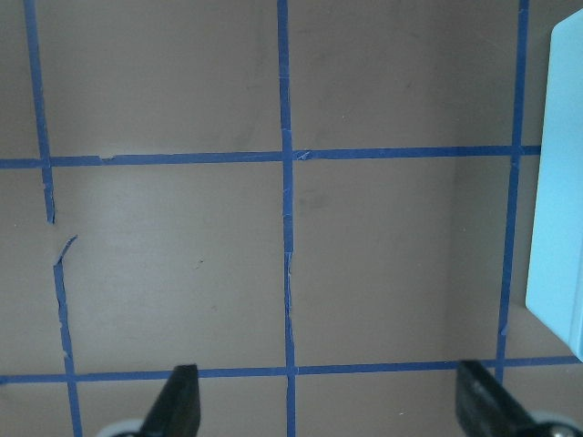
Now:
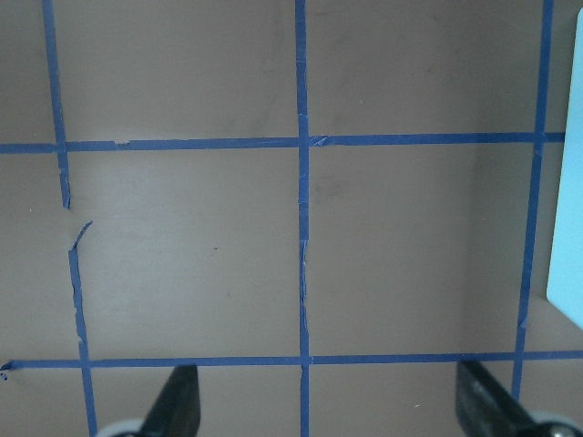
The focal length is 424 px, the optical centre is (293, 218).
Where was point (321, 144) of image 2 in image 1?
[304, 158]
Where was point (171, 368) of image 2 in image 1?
[158, 381]
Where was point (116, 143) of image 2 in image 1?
[100, 158]
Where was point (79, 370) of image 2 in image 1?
[65, 384]
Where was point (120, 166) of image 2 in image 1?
[105, 180]
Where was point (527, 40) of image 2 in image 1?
[504, 57]
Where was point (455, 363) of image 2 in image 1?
[438, 371]
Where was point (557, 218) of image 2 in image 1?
[534, 228]
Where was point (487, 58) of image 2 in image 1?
[465, 74]
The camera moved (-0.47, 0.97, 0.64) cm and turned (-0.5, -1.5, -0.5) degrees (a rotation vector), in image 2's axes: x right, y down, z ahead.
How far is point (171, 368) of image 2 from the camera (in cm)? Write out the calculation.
In image 1: (158, 381)
Lens distortion: small
Corrected for the turn = (158, 381) rotated by (0.5, 1.5, 0.5) degrees = (169, 374)
Disparity in y = 374 − 368 = 6 px, too small to triangulate
Estimated depth ≈ 47.8 cm
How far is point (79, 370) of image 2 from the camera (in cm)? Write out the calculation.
In image 1: (65, 384)
Lens distortion: small
Corrected for the turn = (65, 384) rotated by (0.5, 1.5, 0.5) degrees = (78, 376)
Disparity in y = 376 − 370 = 6 px, too small to triangulate
Estimated depth ≈ 47.8 cm
